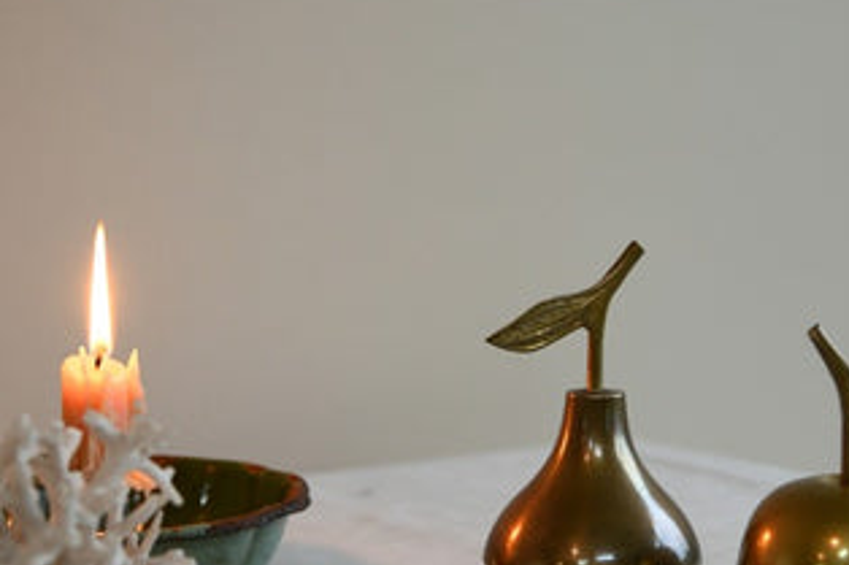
The length of the brass leaf on pear at pixel [569, 317] is about 6.6 cm.
The green ceramic bowl at pixel [228, 520] and the brass leaf on pear at pixel [569, 317] are 15.1 cm apart.
In reality, the lit candle is 2.8 cm wide.
